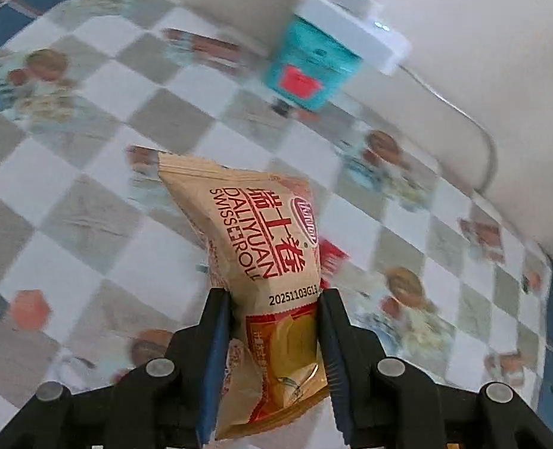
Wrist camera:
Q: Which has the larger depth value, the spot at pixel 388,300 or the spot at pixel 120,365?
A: The spot at pixel 388,300 is the farther one.
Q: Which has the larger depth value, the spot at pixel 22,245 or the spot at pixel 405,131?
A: The spot at pixel 405,131 is the farther one.
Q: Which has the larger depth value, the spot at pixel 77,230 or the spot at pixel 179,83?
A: The spot at pixel 179,83 is the farther one.
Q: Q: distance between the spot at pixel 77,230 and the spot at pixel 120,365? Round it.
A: Roughly 11 centimeters.
